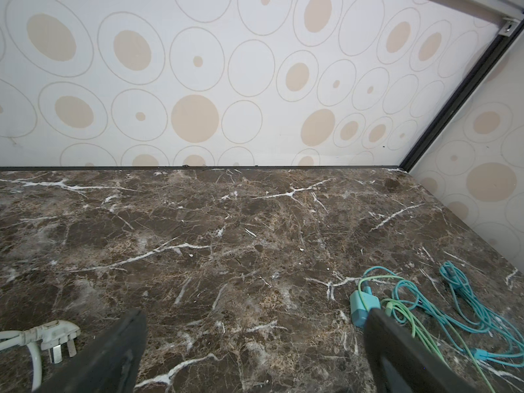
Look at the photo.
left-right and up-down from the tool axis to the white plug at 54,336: Left: 21.5 centimeters, down: 14.6 centimeters.
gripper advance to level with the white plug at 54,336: 8.5 centimeters.
